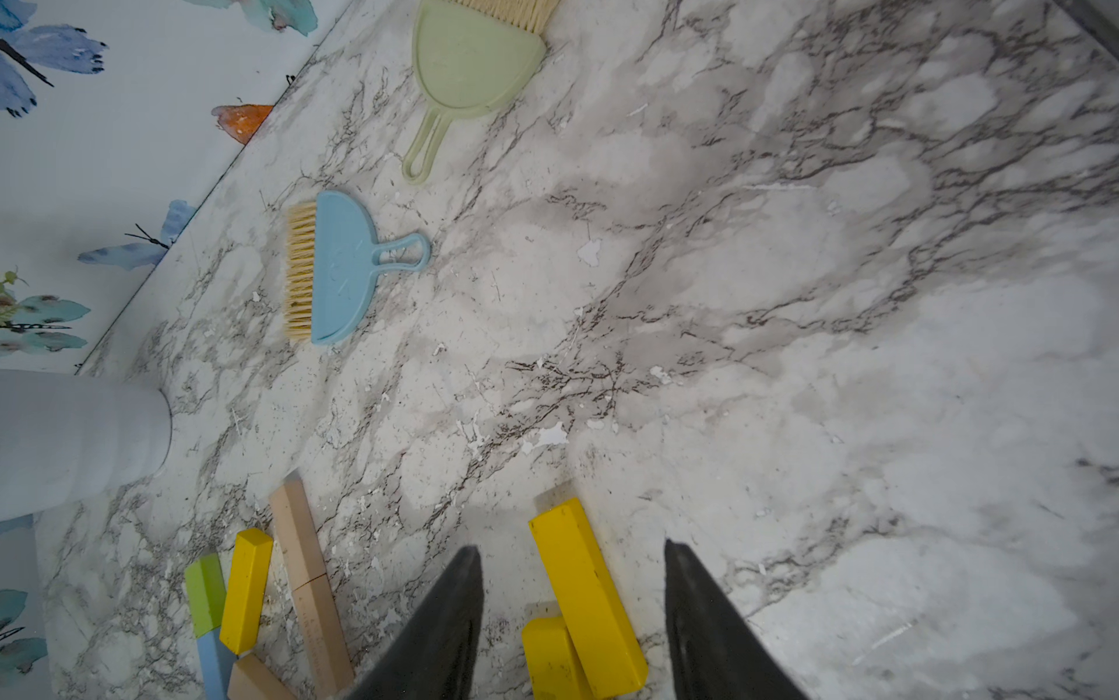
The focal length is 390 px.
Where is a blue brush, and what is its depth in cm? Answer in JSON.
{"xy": [335, 251], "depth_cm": 32.5}
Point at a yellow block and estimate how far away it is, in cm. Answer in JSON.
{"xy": [600, 628], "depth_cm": 20.9}
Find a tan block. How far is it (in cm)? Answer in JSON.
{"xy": [246, 674], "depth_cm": 33.0}
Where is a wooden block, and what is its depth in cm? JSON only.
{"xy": [293, 523], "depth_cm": 31.5}
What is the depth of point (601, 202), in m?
0.24
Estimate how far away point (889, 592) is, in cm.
17.3
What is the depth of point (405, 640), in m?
0.07
